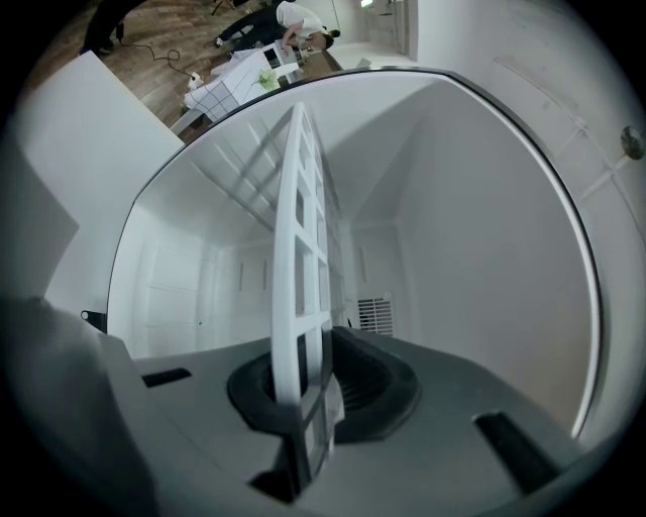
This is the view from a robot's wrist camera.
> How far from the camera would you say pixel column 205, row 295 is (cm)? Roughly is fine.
27 cm
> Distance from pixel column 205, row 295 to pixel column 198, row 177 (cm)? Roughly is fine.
24 cm
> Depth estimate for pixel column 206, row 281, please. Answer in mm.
281 mm
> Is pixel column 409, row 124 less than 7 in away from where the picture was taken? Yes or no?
Yes
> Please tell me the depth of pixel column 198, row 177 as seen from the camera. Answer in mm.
148 mm
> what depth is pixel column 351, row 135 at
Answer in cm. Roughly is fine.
11 cm
